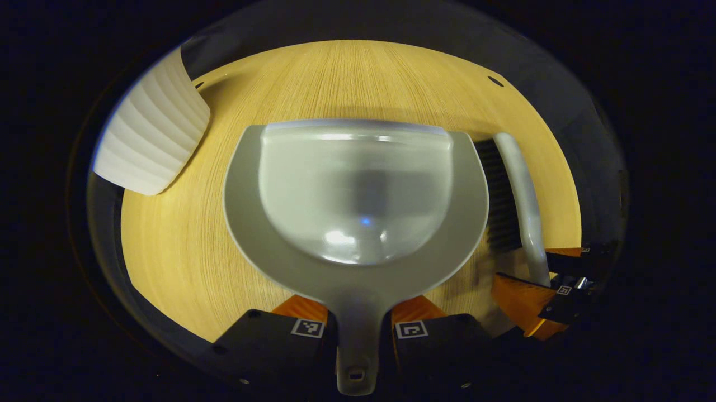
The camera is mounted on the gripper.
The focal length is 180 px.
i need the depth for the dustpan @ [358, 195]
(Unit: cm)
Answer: approximately 14.9 cm
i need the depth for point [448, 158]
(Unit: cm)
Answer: approximately 15.2 cm
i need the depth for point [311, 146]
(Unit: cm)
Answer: approximately 15.1 cm
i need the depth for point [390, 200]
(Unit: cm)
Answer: approximately 14.9 cm
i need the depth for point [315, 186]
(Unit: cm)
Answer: approximately 14.9 cm
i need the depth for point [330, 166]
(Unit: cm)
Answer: approximately 15.1 cm
